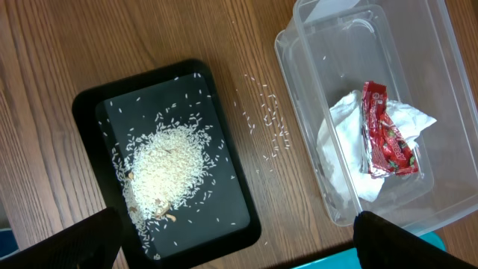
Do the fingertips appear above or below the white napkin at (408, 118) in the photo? In the photo, the fingertips are below the white napkin at (408, 118).
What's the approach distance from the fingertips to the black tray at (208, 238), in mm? That'd be 191 mm.
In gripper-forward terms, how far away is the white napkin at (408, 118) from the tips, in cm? Looks like 25.0 cm.
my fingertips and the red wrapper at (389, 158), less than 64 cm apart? yes
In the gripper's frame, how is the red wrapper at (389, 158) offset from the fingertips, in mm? You'd move 206 mm to the right, 102 mm down and 215 mm forward.
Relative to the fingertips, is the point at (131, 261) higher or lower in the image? In the image, the point at (131, 261) appears lower than the fingertips.
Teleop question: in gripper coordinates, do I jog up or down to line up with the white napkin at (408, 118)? The gripper should go down.
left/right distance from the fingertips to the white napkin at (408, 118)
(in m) Should be 0.242 m to the right.
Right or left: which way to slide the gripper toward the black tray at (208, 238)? That's left.
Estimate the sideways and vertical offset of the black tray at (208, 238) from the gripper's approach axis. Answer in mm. The sideways and vertical offset from the gripper's axis to the black tray at (208, 238) is 49 mm to the left and 231 mm down.
